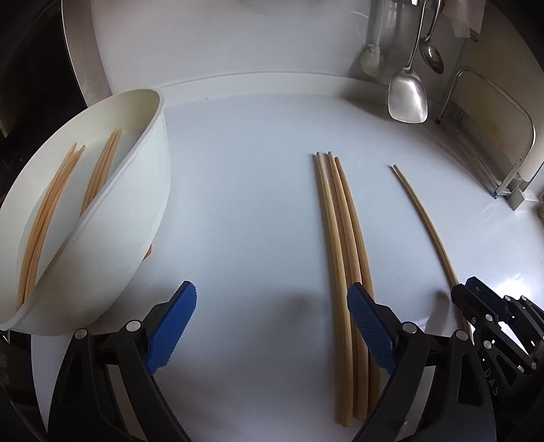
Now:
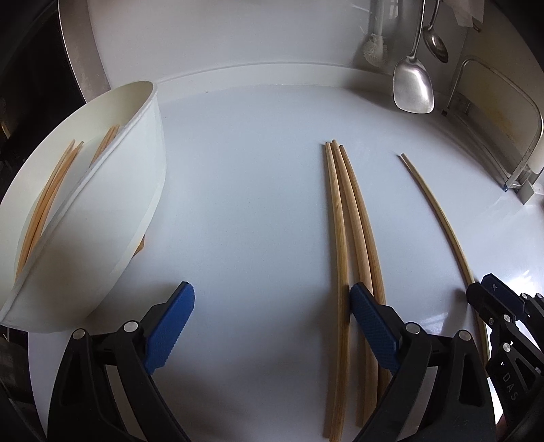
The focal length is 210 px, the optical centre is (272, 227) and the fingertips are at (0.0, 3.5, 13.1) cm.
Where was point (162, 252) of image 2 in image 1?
[168, 254]
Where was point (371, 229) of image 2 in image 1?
[361, 234]
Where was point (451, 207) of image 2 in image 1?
[439, 216]
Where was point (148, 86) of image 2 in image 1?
[154, 96]
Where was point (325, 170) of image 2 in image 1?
[320, 178]
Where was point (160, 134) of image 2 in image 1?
[166, 144]
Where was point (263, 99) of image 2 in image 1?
[262, 108]
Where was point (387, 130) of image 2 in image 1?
[381, 140]
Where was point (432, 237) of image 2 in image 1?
[419, 243]
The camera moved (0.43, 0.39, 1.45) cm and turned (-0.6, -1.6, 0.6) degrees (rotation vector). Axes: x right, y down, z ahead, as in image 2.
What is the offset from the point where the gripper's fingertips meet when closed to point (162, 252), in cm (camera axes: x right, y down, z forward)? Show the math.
In image 1: (168, 254)
Lens distortion: too large to triangulate
Depth ≈ 13.6 cm
Right of the camera ≈ -7.9 cm
Down from the camera ≈ 1.8 cm
From the fingertips = (right, down, depth) - fingertips = (-7.9, 1.8, 13.6) - (0.0, 3.5, 13.1) = (-7.9, -1.7, 0.5) cm
Between the fingers? no
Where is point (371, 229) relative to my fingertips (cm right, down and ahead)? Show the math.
In image 1: (361, 234)
Lens distortion: small
Without the rotation = (361, 234) rotated by (0.6, 1.6, -0.6) degrees = (368, 231)
Parallax in x = 368 - 371 = -3 px, too small to triangulate
Depth ≈ 13.7 cm
Right of the camera ≈ 7.0 cm
Down from the camera ≈ 0.2 cm
From the fingertips = (right, down, depth) - fingertips = (7.0, 0.2, 13.7) - (0.0, 3.5, 13.1) = (7.0, -3.3, 0.6) cm
Between the fingers? no
